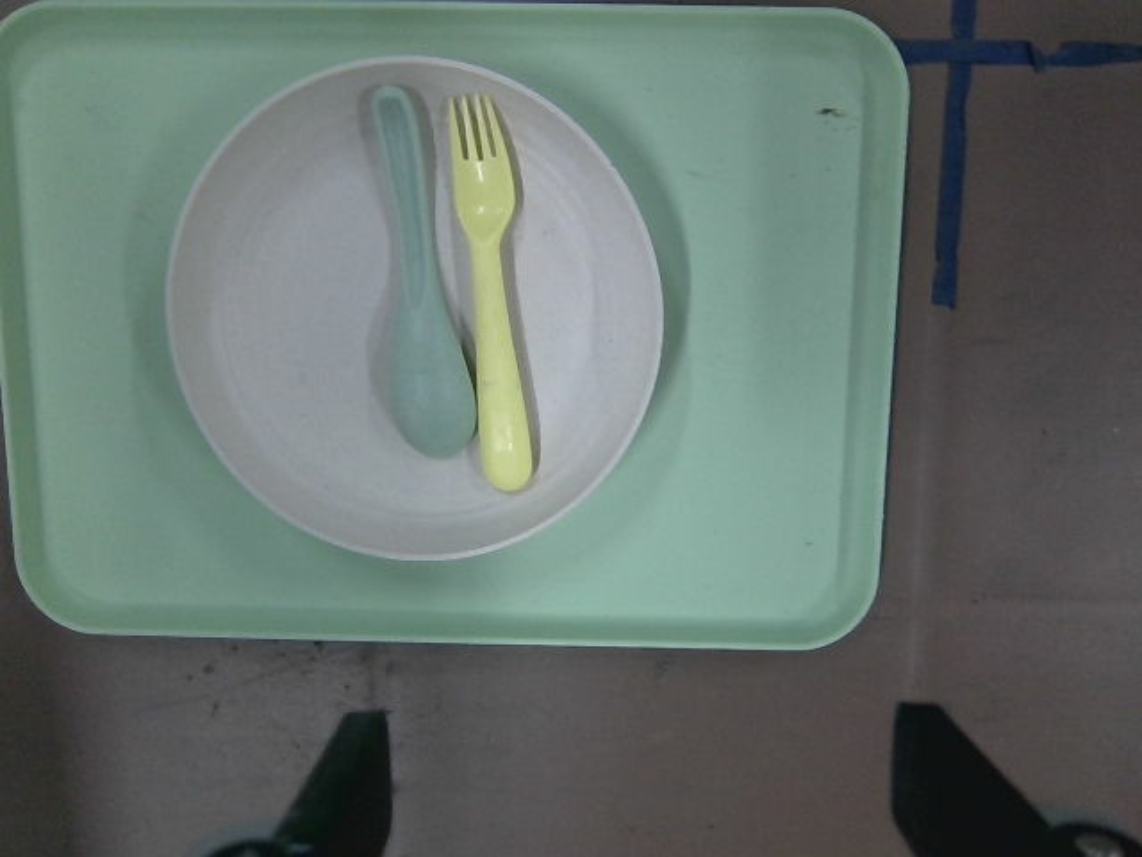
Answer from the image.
What distance separates the fork from the camera?
0.334m

In the real world, how wide is the plate @ (282, 266)?
0.197m

What's the camera depth reading for the plate @ (282, 266)?
0.350m

